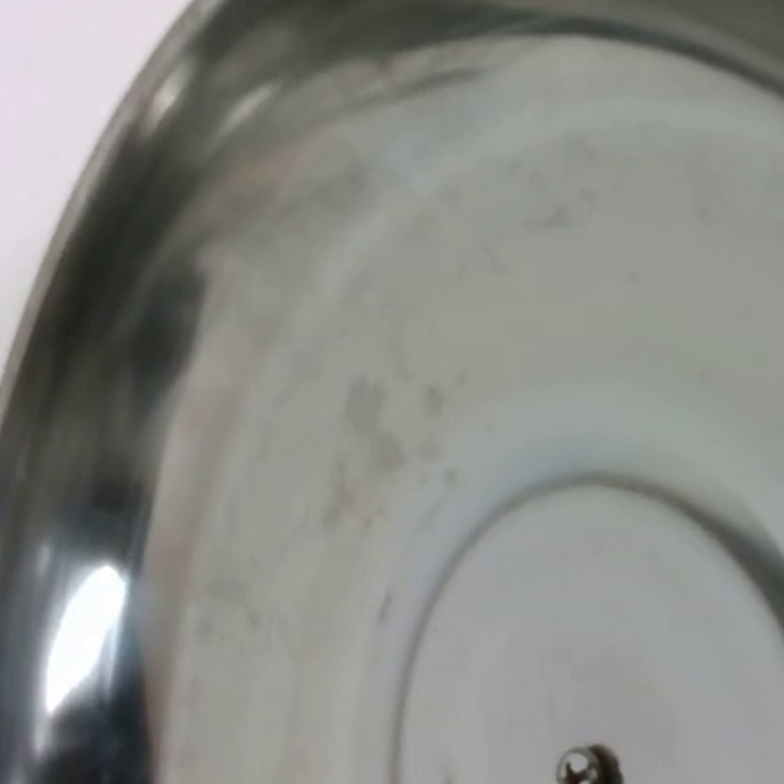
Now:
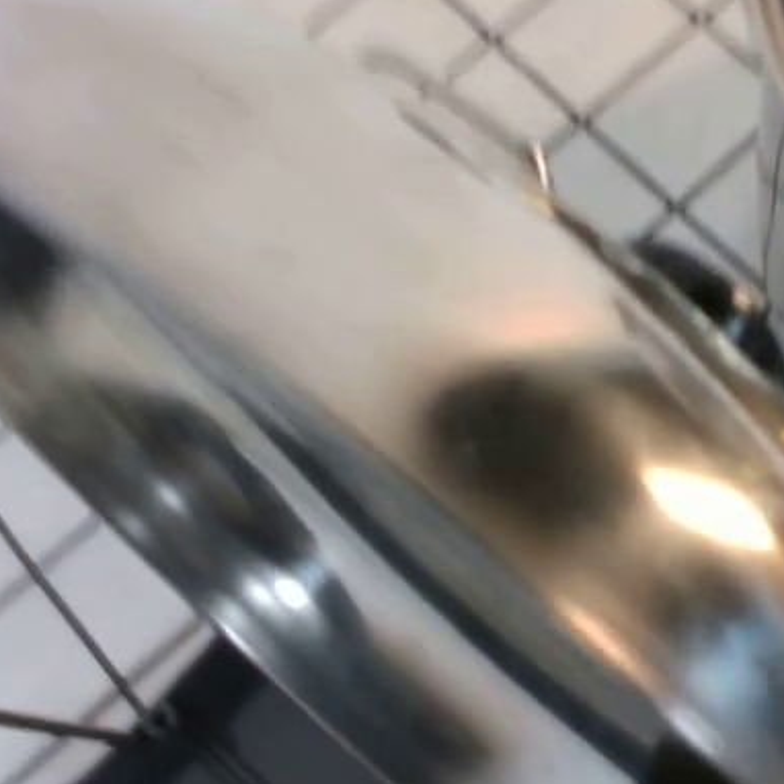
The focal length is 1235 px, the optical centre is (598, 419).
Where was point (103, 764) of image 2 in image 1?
out of view
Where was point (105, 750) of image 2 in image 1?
out of view
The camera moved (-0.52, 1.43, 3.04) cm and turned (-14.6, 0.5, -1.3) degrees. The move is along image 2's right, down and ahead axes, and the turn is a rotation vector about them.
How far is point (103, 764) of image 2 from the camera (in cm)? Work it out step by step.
Match in image 1: out of view, so can't triangulate
Depth ~ 31.5 cm
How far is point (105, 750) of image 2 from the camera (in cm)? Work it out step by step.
Match in image 1: out of view, so can't triangulate
Depth ~ 32.0 cm
